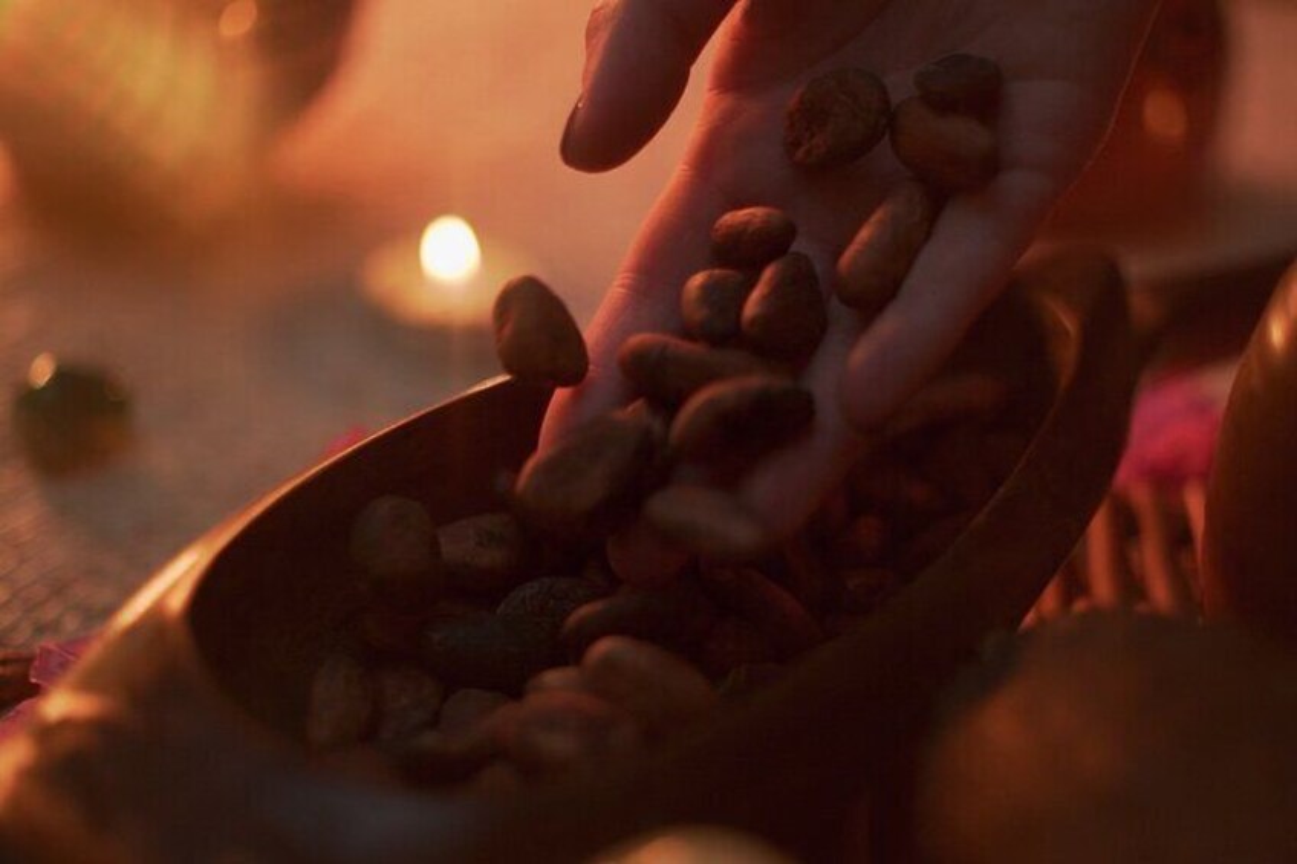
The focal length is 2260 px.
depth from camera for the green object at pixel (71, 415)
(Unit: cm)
Looks like 47.5 centimeters.
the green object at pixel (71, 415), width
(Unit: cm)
It measures about 2.5 centimeters.
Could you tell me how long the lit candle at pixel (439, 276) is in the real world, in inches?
Somewhere around 1.6 inches.
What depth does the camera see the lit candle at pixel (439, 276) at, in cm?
Looks like 54.6 centimeters.
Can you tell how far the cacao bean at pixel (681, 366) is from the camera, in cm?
Around 32.2 centimeters.
